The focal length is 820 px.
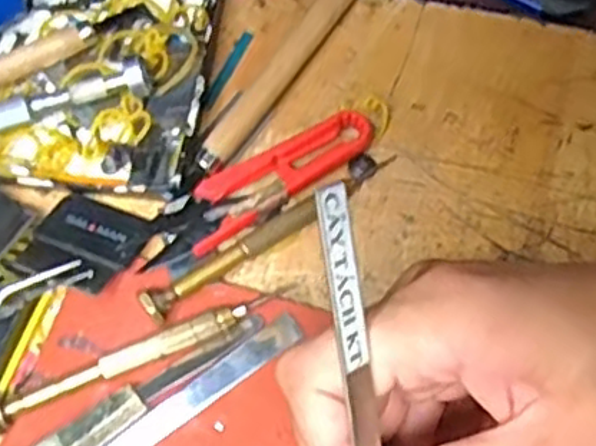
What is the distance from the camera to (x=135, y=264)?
307 mm

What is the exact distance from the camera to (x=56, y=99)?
1.066ft

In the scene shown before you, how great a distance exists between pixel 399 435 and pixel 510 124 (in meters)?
0.136

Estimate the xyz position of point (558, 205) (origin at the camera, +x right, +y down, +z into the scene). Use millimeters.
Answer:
(99, -6, 312)

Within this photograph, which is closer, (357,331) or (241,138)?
(357,331)

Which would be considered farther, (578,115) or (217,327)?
(578,115)

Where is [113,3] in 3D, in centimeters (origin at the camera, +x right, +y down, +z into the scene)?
(-7.9, -9.4, 35.4)

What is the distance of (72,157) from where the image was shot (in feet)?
1.065

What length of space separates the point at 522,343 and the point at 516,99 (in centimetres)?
14.8

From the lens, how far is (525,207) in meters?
0.312

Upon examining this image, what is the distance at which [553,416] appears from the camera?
0.211 m

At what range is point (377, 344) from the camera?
212mm

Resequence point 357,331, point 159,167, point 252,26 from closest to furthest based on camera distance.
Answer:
point 357,331, point 159,167, point 252,26

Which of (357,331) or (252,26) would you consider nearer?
(357,331)

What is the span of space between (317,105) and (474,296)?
14.5cm

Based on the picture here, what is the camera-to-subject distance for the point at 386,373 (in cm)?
21.5

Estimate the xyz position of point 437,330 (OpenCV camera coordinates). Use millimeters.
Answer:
(36, 27, 210)

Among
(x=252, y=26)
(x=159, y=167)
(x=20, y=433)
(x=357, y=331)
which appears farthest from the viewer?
(x=252, y=26)

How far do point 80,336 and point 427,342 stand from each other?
0.142 m

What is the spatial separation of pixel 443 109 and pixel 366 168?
4.0 cm

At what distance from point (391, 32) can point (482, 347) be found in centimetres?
17.6

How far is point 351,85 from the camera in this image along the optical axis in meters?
0.337

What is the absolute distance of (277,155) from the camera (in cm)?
31.5
